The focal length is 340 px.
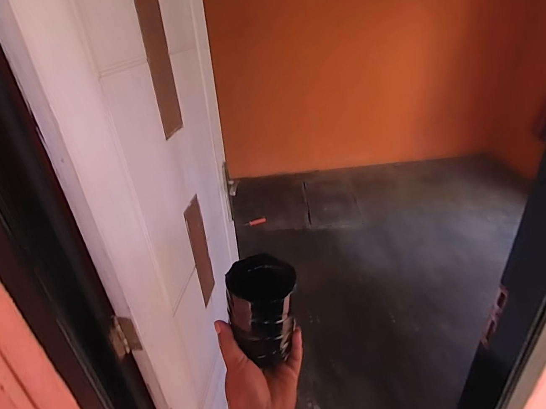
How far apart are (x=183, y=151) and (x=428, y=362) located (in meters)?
1.401

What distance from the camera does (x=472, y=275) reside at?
6.024 feet

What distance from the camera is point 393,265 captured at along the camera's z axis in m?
2.059

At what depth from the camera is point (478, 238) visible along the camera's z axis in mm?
2068

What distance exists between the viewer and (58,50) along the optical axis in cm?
44.8

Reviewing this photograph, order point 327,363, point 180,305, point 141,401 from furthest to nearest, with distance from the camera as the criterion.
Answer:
1. point 327,363
2. point 180,305
3. point 141,401

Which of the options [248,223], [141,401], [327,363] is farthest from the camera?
[248,223]

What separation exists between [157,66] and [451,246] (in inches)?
78.14

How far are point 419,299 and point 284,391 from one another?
1.656 m

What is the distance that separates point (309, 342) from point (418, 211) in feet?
4.272

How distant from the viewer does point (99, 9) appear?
0.550 meters

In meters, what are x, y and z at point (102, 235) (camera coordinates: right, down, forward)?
(-0.273, 0.050, 0.539)

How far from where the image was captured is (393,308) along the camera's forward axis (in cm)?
182.1

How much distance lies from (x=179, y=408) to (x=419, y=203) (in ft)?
7.108

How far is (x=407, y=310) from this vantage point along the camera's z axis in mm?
1788

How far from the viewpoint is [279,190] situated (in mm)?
2826

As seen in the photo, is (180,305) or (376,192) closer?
(180,305)

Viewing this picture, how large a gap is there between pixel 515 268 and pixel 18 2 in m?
0.808

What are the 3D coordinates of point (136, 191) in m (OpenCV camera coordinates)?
(-0.264, -0.025, 0.653)

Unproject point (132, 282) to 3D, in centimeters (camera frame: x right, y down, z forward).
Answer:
(-26.2, 14.5, 62.9)

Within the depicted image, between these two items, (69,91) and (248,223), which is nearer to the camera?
(69,91)

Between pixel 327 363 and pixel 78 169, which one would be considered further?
pixel 327 363

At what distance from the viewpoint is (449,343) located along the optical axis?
1.542 m
